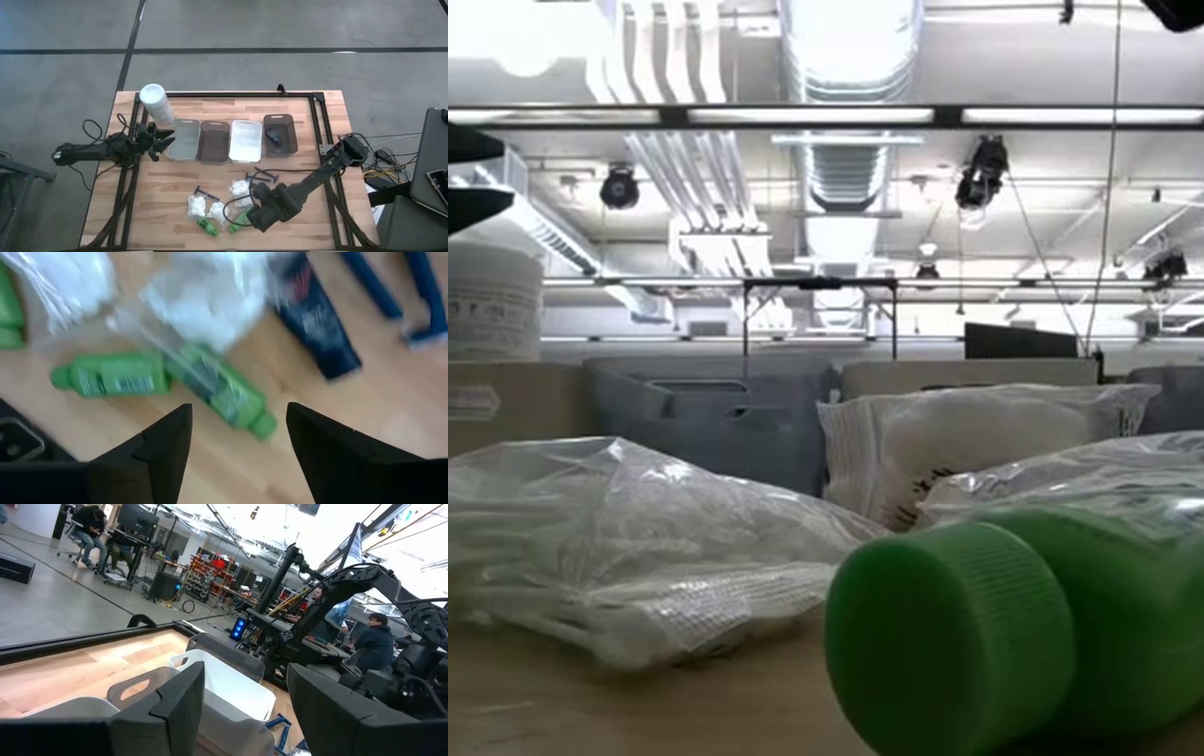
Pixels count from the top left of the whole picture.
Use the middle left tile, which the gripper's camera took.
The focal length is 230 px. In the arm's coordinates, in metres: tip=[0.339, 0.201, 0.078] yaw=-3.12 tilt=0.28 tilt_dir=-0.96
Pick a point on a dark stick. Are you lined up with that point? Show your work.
Dark stick: at (315, 315)
Spot straight below the gripper: (250, 391)
Error right in the picture ~ 0.046 m
Error up in the picture ~ 0.057 m
Picture right, in the arm's axes = (cos(yaw), sin(yaw)) = (cos(-3.12), sin(-3.12)) = (-1.000, -0.022)
Picture up, in the arm's axes = (-sin(yaw), cos(yaw)) = (0.022, -1.000)
Move = error right * picture right + error up * picture up = 0.046 * (-1.000, -0.022) + 0.057 * (0.022, -1.000) = (-0.045, -0.058) m
Goal = tip + move = (0.339, 0.201) + (-0.045, -0.058) = (0.294, 0.143) m
Distance to move = sqrt((-0.045)**2 + (-0.058)**2) = 0.073 m
Lined up (within 0.02 m)? 0.073 >= 0.02, so no
